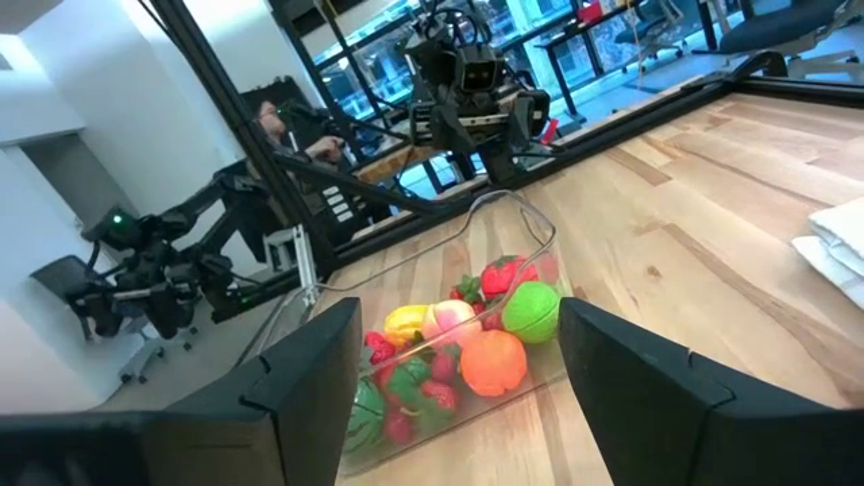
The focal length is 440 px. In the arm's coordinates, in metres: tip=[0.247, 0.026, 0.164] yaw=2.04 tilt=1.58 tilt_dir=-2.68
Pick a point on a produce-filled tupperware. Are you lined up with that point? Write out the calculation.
Produce-filled tupperware: pixel (473, 371)
Going straight down, the gripper lands: below the picture
Error right in the picture ≈ -0.043 m
Error up in the picture ≈ 0.165 m
Picture right, in the arm's axes = (cos(yaw), sin(yaw)) = (cos(2.04), sin(2.04)) = (-0.452, 0.892)
Picture up, in the arm's axes = (-sin(yaw), cos(yaw)) = (-0.892, -0.452)
Move = error right × picture right + error up × picture up = -0.043 × (-0.452, 0.892) + 0.165 × (-0.892, -0.452) = (-0.128, -0.113) m
New position = tip + move = (0.247, 0.026) + (-0.128, -0.113) = (0.119, -0.087) m
Distance to move = √((-0.128)² + (-0.113)²) = 0.171 m
Lined up (within 0.02 m)? 0.171 ≥ 0.02, so no
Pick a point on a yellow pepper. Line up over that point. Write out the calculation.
Yellow pepper: pixel (402, 323)
Going straight down, the gripper lands: below the picture
Error right in the picture ≈ -0.090 m
Error up in the picture ≈ 0.230 m
Picture right, in the arm's axes = (cos(yaw), sin(yaw)) = (cos(2.04), sin(2.04)) = (-0.452, 0.892)
Picture up, in the arm's axes = (-sin(yaw), cos(yaw)) = (-0.892, -0.452)
Move = error right × picture right + error up × picture up = -0.090 × (-0.452, 0.892) + 0.230 × (-0.892, -0.452) = (-0.164, -0.184) m
New position = tip + move = (0.247, 0.026) + (-0.164, -0.184) = (0.083, -0.158) m
Distance to move = √((-0.164)² + (-0.184)²) = 0.246 m
Already lined up (within 0.02 m)? 0.246 ≥ 0.02, so no
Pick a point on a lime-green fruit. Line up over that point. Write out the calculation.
Lime-green fruit: pixel (529, 316)
Going straight down, the gripper lands: below the picture
Error right in the picture ≈ 0.009 m
Error up in the picture ≈ 0.173 m
Picture right, in the arm's axes = (cos(yaw), sin(yaw)) = (cos(2.04), sin(2.04)) = (-0.452, 0.892)
Picture up, in the arm's axes = (-sin(yaw), cos(yaw)) = (-0.892, -0.452)
Move = error right × picture right + error up × picture up = 0.009 × (-0.452, 0.892) + 0.173 × (-0.892, -0.452) = (-0.158, -0.070) m
New position = tip + move = (0.247, 0.026) + (-0.158, -0.070) = (0.089, -0.044) m
Distance to move = √((-0.158)² + (-0.070)²) = 0.173 m
Already lined up (within 0.02 m)? 0.173 ≥ 0.02, so no
